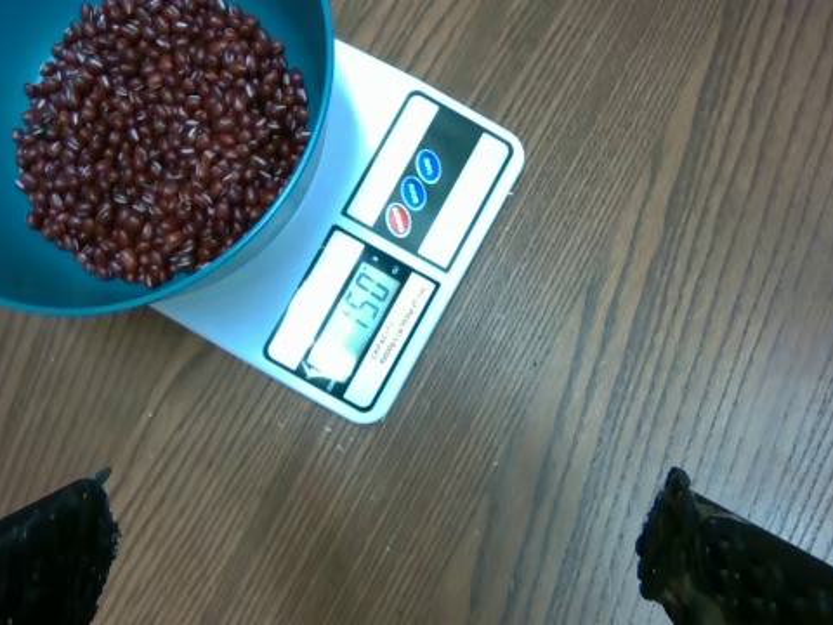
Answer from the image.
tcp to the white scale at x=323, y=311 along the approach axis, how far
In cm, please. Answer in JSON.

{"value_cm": 15.8}

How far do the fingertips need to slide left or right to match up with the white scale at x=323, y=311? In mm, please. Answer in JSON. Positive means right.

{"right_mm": -29}

